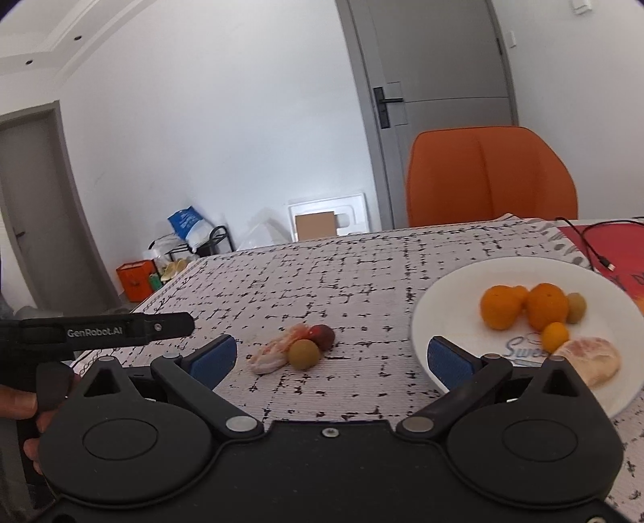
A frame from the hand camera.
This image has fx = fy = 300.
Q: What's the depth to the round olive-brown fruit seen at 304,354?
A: Roughly 0.245 m
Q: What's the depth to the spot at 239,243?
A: Roughly 1.989 m
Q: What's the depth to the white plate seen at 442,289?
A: Roughly 0.257 m
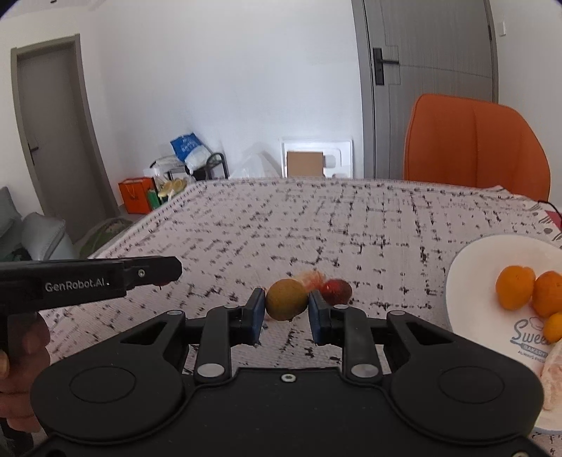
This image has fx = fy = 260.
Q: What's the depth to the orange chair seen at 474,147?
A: Roughly 0.553 m
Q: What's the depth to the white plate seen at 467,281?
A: Roughly 0.177 m
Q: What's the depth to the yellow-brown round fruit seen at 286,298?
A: Roughly 0.123 m
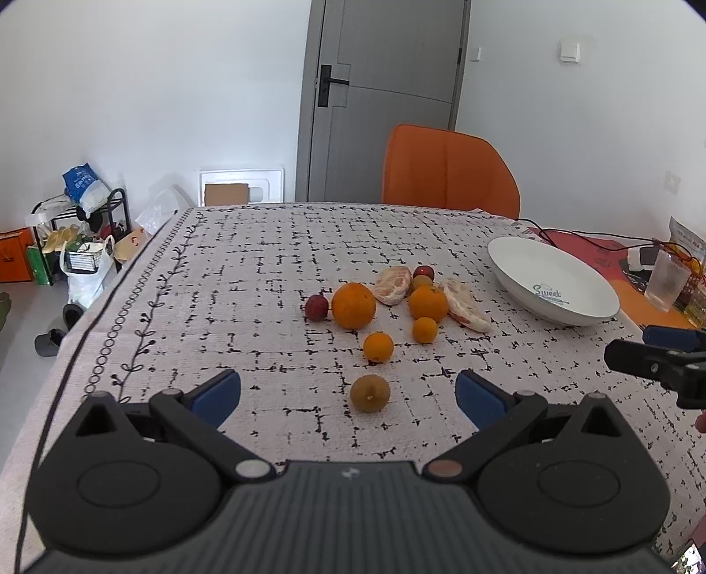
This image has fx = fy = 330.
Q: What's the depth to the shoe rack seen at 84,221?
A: Roughly 1.344 m
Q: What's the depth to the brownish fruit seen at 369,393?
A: Roughly 0.213 m
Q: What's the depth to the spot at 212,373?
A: Roughly 0.231 m
